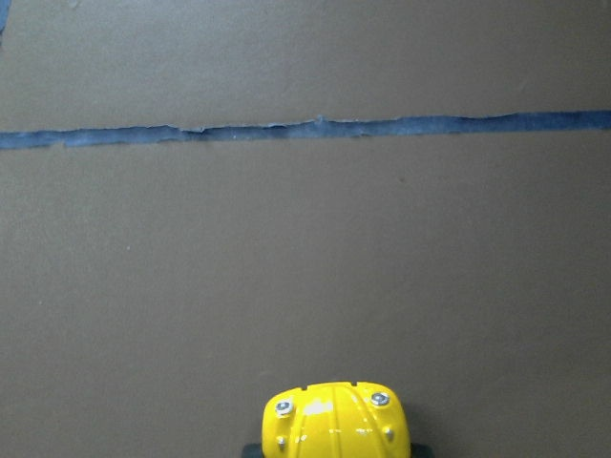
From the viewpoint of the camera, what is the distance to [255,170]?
201mm

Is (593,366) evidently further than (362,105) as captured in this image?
No

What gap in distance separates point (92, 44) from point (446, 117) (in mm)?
179

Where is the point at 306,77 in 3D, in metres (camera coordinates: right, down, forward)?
(0.000, -0.074, 0.214)

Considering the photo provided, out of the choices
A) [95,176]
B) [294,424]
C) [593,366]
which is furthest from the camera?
[95,176]

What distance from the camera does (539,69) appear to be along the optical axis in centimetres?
21.1

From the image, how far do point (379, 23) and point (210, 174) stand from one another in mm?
114

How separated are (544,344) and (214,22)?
0.698 feet

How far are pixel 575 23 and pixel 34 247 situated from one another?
27.6 centimetres

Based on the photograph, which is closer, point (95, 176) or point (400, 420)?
point (400, 420)

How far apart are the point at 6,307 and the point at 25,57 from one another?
0.417ft

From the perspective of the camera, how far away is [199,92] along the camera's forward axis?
0.214 metres

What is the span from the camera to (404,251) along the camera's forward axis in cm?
18.7

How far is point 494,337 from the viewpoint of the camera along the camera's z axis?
0.175 m

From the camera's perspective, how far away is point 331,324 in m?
0.179

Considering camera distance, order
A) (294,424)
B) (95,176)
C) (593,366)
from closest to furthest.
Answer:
1. (294,424)
2. (593,366)
3. (95,176)

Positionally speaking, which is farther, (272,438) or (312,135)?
(312,135)

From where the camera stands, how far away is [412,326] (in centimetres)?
17.8

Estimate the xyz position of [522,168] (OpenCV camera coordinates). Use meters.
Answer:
(0.096, -0.028, 0.196)

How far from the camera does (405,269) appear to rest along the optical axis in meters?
0.185

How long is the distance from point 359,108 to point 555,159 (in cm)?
9.0

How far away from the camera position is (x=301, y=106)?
0.210 metres

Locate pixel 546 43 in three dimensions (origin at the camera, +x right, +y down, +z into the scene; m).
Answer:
(0.117, -0.092, 0.215)
